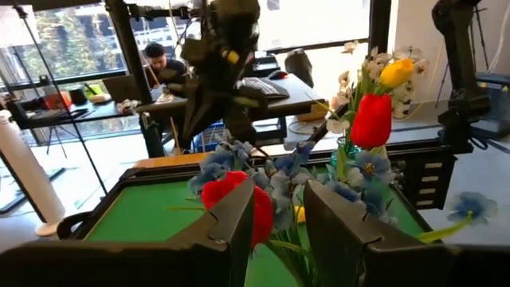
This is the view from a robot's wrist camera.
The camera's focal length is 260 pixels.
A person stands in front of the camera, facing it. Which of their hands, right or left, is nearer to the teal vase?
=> left
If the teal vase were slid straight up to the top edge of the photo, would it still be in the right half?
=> yes
